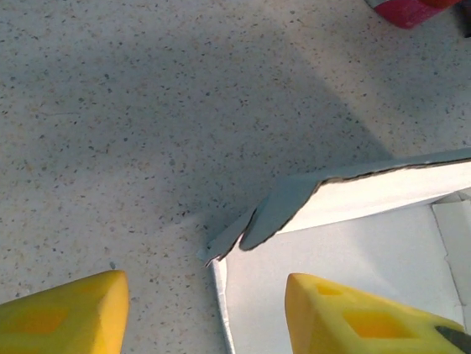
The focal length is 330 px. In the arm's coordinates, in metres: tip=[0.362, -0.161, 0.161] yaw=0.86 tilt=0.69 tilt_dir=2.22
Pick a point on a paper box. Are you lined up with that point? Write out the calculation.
Paper box: at (382, 229)
Going straight down, the gripper lands at: (172, 258)
Offset right in the image ≈ 0.170 m
Offset up in the image ≈ 0.022 m
Image right, in the arm's axes = (cos(yaw), sin(yaw)) = (cos(0.86), sin(0.86)) = (0.652, 0.758)
Image up, in the arm's axes = (-sin(yaw), cos(yaw)) = (-0.758, 0.652)
Move = offset right × image right + offset up × image up = 0.170 × (0.652, 0.758) + 0.022 × (-0.758, 0.652) = (0.094, 0.143) m
Goal = tip + move = (0.362, -0.161) + (0.094, 0.143) = (0.456, -0.018) m
Length of the move = √(0.094² + 0.143²) = 0.171 m
Lined up (within 0.02 m)? 0.171 ≥ 0.02, so no
